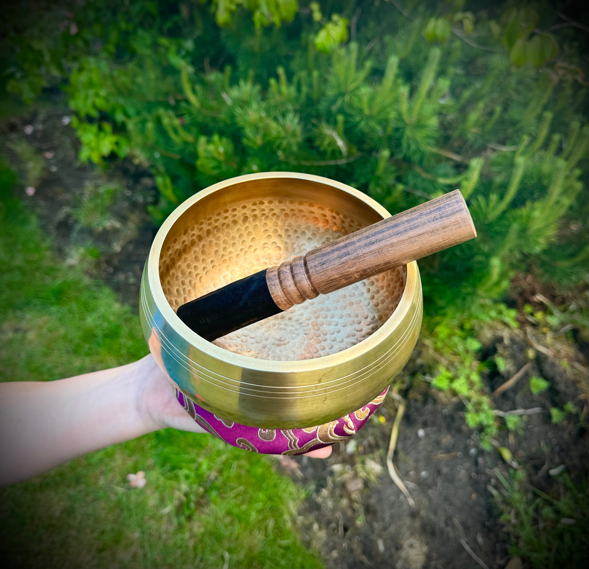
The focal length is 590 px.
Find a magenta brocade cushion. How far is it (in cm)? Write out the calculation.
Position in the image: (281, 435)
Opposite edges: (191, 415), (357, 430)
Size in pixels = sqrt((357 - 191)**2 + (430 - 415)**2) = 167 px
Real size ~ 9.7 cm
Depth = focal length * real size / size in pixels = 590 * 9.7 / 167 = 34.3 cm
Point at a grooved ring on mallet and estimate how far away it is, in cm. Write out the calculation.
Position in the image: (277, 289)
Opposite edges: (268, 267), (285, 309)
Size in pixels = sqrt((285 - 268)**2 + (309 - 267)**2) = 45 px
Real size ~ 2.5 cm
Depth = focal length * real size / size in pixels = 590 * 2.5 / 45 = 32.8 cm
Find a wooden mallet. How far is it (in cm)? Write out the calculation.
Position in the image: (331, 267)
Opposite edges: (185, 324), (468, 213)
Size in pixels = sqrt((468 - 185)**2 + (324 - 213)**2) = 304 px
Real size ~ 15.7 cm
Depth = focal length * real size / size in pixels = 590 * 15.7 / 304 = 30.5 cm
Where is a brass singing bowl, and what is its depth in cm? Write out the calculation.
Position in the image: (295, 339)
Opposite edges: (165, 222), (384, 386)
Size in pixels = sqrt((384 - 165)**2 + (386 - 222)**2) = 274 px
Real size ~ 16.7 cm
Depth = focal length * real size / size in pixels = 590 * 16.7 / 274 = 36.0 cm
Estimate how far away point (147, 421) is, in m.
0.440
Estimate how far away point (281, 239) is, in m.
0.401
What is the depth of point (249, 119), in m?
0.477
